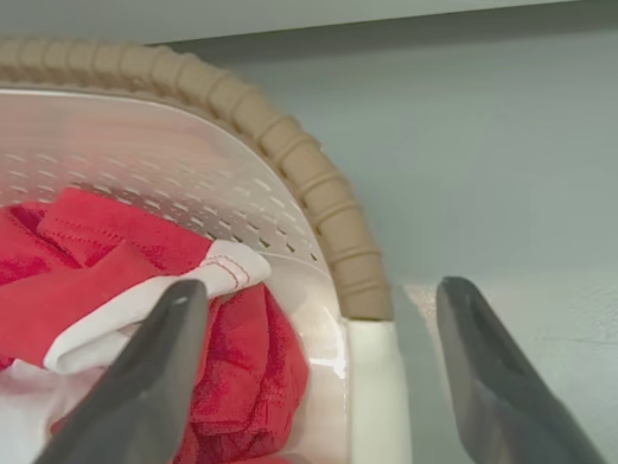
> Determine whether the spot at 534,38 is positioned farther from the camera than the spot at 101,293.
yes
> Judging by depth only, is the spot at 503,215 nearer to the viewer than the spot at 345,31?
yes
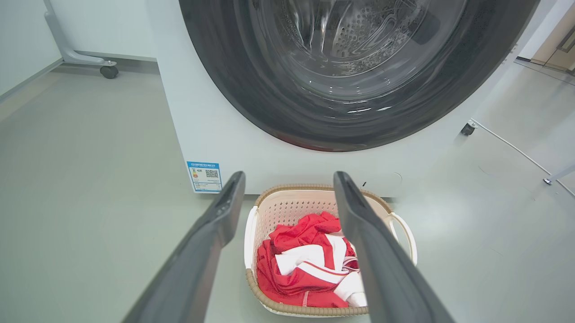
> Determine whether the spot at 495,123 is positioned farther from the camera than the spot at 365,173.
yes
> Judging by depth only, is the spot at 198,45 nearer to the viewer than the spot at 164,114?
yes
